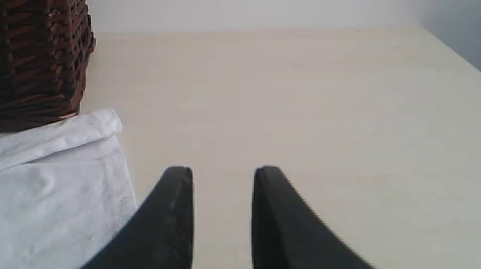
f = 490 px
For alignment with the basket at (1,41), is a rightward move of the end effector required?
No
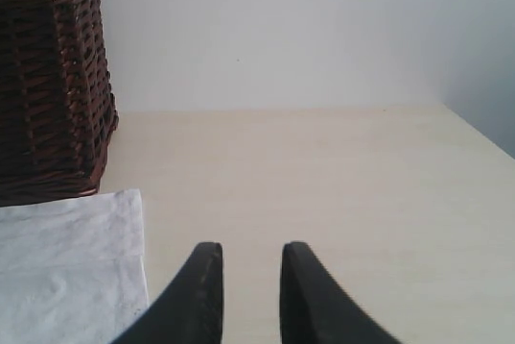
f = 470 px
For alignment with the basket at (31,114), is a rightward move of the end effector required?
No
